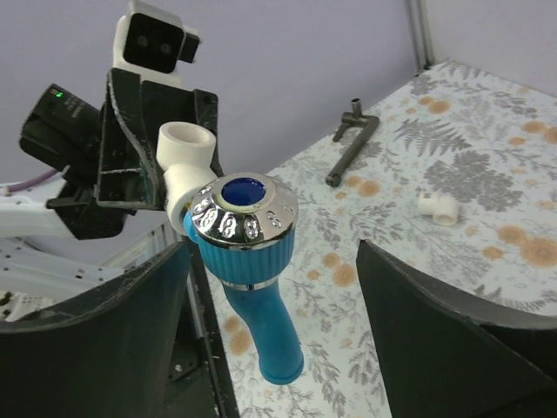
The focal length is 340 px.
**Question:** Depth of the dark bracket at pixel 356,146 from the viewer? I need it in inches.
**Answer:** The depth is 27.6 inches.

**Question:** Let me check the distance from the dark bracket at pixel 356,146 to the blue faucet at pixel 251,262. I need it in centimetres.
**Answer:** Roughly 60.6 centimetres.

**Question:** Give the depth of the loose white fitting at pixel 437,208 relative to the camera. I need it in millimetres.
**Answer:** The loose white fitting at pixel 437,208 sits about 512 millimetres away.

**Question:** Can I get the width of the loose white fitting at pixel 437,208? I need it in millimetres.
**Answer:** It's about 60 millimetres across.

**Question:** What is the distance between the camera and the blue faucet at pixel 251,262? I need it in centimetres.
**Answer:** About 14.0 centimetres from the camera.

